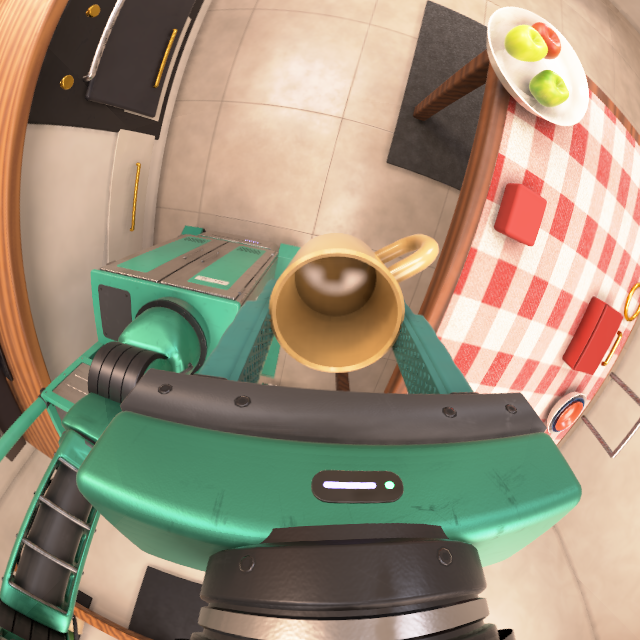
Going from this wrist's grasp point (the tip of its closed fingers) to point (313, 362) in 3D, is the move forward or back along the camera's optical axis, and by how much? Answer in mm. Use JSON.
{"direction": "back", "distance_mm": 38}

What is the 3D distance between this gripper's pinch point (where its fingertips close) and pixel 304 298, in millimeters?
28

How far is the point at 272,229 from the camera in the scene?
1.21m

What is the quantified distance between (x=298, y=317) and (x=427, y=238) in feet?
0.34

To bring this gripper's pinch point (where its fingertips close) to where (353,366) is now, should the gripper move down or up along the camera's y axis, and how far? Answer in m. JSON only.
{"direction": "down", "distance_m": 0.044}

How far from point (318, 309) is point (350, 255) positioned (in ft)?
0.31

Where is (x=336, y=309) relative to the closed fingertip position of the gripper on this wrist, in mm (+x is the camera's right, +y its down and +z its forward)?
(4, 7, 20)

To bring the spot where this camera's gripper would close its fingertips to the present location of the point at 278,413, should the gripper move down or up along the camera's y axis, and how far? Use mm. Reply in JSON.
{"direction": "down", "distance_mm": 40}

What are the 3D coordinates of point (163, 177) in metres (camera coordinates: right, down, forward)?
(-0.757, -0.689, 1.090)

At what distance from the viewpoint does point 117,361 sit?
1.144ft

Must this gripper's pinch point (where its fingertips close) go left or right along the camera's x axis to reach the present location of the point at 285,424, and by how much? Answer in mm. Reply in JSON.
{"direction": "left", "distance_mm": 18}

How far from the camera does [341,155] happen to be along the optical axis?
1062 mm

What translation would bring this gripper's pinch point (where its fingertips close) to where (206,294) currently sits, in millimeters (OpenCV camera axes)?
(-240, -36, 329)

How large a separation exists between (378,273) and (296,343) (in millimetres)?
79

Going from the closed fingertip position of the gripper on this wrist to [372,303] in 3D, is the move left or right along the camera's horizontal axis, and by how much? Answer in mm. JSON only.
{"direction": "right", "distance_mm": 30}

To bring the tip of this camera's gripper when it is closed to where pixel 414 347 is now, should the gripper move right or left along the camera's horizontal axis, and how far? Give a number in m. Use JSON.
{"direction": "right", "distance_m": 0.036}

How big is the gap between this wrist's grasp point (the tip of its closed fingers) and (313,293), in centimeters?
2.2

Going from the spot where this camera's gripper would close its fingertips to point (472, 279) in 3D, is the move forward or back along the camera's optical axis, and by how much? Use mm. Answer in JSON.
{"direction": "forward", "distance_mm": 285}

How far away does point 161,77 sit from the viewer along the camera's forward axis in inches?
27.62

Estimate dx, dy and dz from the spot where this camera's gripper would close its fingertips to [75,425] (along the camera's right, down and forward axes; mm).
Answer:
(-337, 157, 48)
